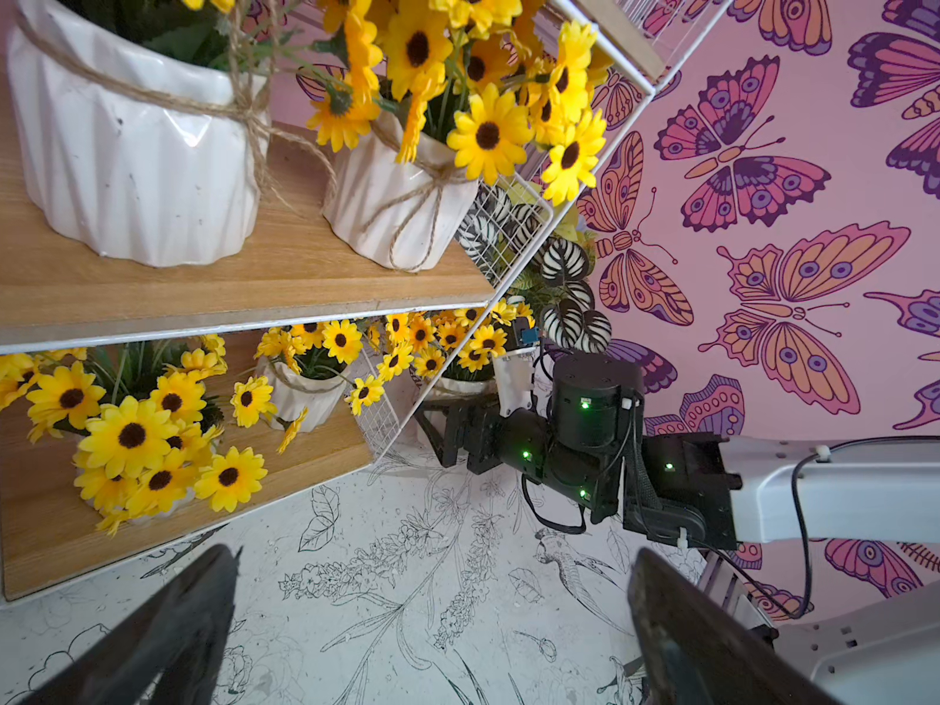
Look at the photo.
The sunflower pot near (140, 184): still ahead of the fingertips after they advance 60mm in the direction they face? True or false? True
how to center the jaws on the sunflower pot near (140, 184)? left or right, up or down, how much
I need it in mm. For a straight-on approach to the sunflower pot near (140, 184), shift the end effector 107mm to the left and 72mm up.
